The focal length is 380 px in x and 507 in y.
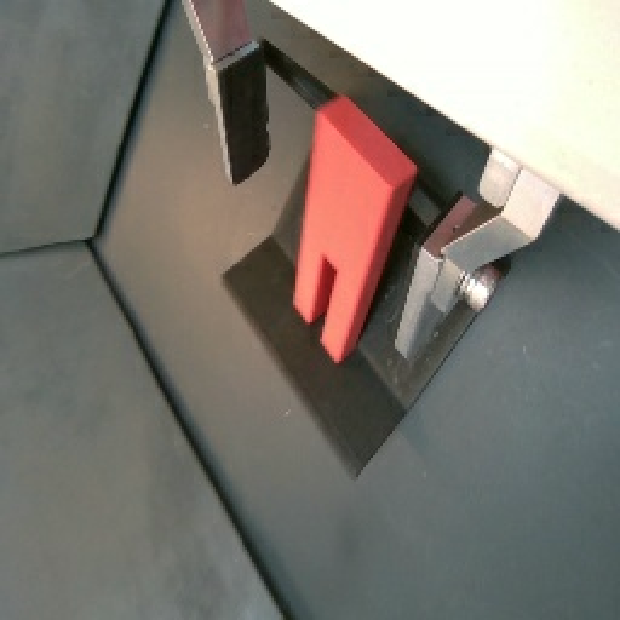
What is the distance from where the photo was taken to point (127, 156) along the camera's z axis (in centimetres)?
34.1

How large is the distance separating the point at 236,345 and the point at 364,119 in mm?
173

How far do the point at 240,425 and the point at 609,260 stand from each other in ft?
0.764

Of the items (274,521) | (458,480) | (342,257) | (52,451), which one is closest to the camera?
(342,257)

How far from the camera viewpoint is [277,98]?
249 mm

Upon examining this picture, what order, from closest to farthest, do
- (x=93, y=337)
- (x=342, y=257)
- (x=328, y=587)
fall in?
(x=342, y=257)
(x=328, y=587)
(x=93, y=337)

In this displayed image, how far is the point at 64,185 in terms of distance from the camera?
34.7 centimetres

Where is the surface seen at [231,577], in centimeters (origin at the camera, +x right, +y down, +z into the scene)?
(-5.2, 14.5, 27.1)

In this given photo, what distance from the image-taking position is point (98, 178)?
1.133ft

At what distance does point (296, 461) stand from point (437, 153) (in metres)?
0.170

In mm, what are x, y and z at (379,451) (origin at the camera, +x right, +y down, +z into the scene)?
(46, 64, 226)

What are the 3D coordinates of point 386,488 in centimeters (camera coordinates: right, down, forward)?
(5.0, 8.0, 22.5)

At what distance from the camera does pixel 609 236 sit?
0.530ft

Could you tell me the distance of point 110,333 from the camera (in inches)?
13.50

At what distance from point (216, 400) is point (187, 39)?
212 millimetres

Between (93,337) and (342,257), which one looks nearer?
(342,257)

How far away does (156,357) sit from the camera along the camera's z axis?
337 millimetres

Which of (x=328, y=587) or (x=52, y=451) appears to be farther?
(x=52, y=451)

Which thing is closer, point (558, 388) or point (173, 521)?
point (558, 388)

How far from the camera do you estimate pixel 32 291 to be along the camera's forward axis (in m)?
0.359

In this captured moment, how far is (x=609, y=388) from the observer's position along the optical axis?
0.541 feet

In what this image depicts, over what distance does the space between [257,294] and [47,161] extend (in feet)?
0.813

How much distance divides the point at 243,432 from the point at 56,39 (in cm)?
27.7
